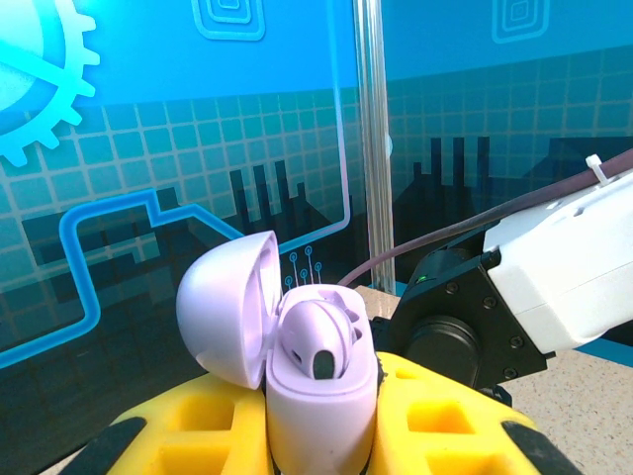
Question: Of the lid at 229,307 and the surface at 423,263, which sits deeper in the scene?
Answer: surface at 423,263

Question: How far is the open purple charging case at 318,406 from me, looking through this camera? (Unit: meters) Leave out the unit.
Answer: 0.059

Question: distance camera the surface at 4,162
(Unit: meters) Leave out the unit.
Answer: 0.395

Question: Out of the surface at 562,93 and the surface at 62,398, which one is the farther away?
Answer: surface at 562,93

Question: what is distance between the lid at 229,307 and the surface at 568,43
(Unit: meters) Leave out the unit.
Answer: 0.633

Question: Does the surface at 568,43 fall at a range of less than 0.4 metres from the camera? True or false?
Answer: False.

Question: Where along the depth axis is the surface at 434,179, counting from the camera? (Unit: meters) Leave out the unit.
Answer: 0.714

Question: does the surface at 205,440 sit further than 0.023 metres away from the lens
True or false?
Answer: True.

